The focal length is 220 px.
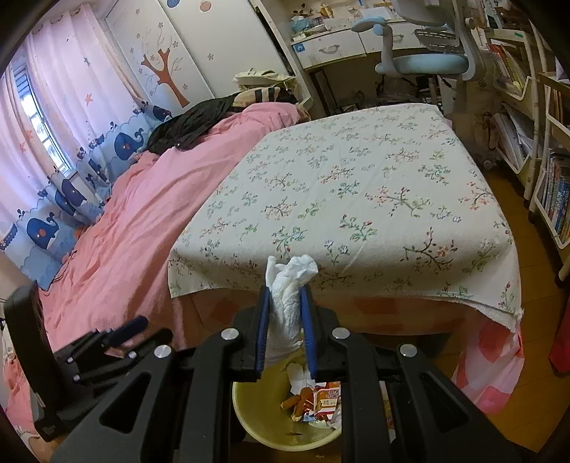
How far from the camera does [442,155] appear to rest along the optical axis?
24.3cm

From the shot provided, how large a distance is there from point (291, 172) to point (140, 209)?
0.370 meters

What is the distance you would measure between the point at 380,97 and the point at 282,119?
3.591ft

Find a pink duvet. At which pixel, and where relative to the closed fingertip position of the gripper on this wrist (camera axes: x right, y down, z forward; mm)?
(141, 221), offset (-326, -78, 294)

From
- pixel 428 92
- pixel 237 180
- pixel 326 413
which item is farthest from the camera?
pixel 428 92

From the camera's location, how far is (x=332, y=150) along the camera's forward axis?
38.9cm

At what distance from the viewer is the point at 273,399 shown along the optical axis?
1.303ft

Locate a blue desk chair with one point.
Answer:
(420,61)

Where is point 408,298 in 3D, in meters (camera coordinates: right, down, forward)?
(0.142, 0.067, 0.216)

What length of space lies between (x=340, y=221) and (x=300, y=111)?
83.2 centimetres

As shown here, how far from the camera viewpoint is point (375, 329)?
13.65 inches

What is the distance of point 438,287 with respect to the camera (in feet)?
0.620

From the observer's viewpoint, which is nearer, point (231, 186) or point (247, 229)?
point (247, 229)

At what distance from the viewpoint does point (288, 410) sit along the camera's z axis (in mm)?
405

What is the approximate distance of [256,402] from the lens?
0.340 metres

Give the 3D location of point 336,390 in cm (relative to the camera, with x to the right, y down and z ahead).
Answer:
(11.0, 32.2, 38.0)

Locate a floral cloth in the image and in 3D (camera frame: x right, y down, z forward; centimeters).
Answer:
(356, 184), at (9.8, -7.5, 28.2)

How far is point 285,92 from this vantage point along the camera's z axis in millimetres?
1018

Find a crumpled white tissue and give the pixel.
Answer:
[295, 266]

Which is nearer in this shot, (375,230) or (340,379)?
(340,379)

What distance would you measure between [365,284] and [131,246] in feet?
1.398
